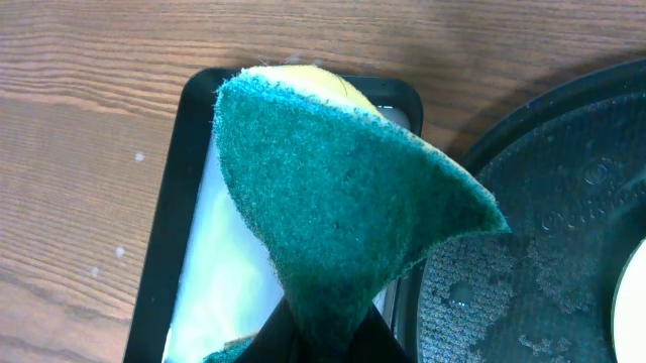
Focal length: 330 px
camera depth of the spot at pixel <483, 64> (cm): 24
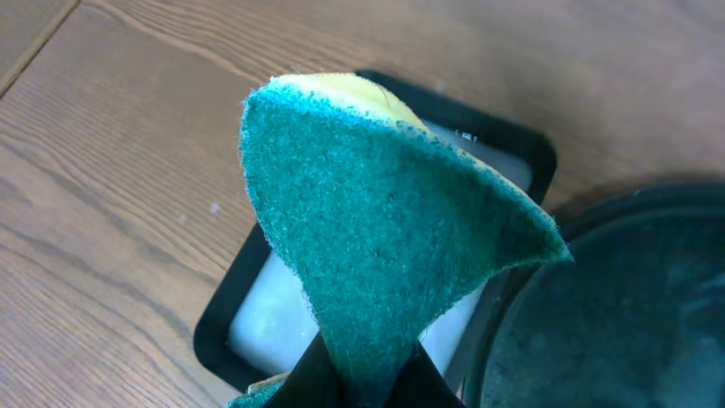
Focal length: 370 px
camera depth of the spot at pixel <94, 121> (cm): 40
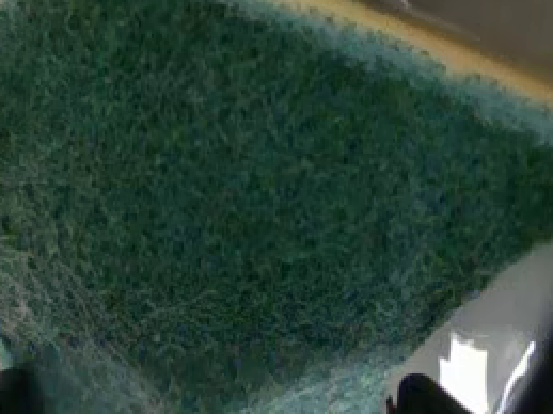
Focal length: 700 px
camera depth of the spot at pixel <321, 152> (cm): 7
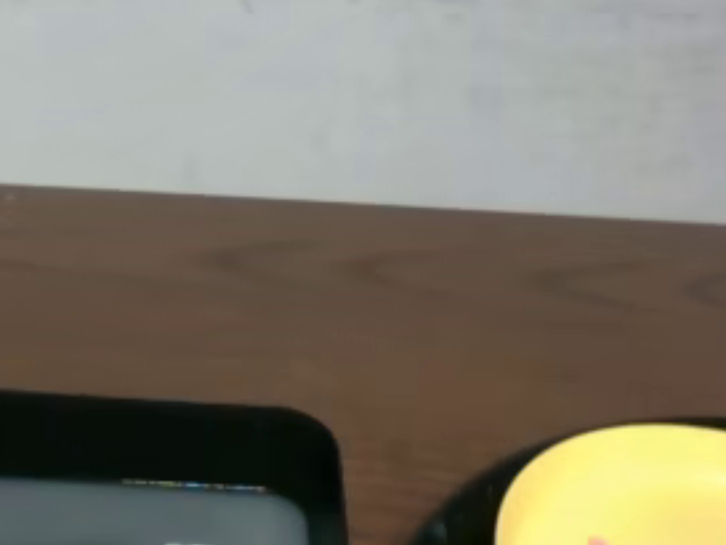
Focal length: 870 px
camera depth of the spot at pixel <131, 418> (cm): 32
